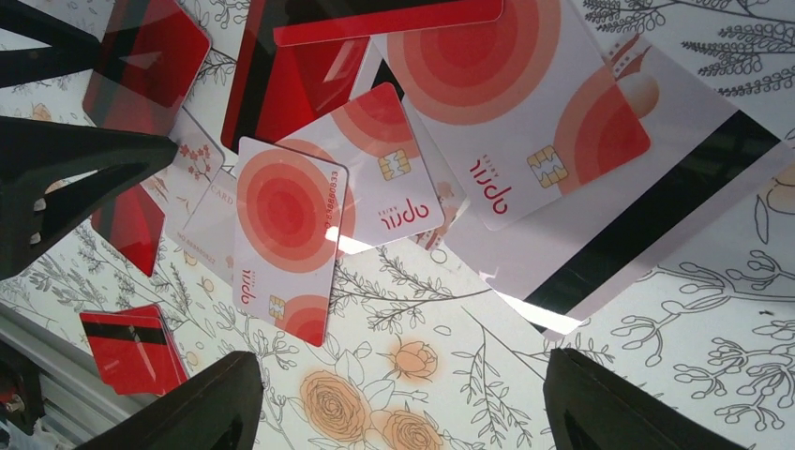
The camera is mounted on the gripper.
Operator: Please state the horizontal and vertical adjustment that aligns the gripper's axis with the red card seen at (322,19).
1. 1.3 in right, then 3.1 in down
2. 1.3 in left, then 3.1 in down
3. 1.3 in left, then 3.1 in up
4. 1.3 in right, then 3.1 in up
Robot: 3. 1.3 in left, then 3.1 in up
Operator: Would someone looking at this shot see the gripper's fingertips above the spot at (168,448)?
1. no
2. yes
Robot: 2. yes
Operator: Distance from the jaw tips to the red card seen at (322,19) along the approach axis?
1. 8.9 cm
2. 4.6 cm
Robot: 1. 8.9 cm
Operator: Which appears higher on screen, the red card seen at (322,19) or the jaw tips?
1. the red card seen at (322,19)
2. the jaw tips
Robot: 1. the red card seen at (322,19)
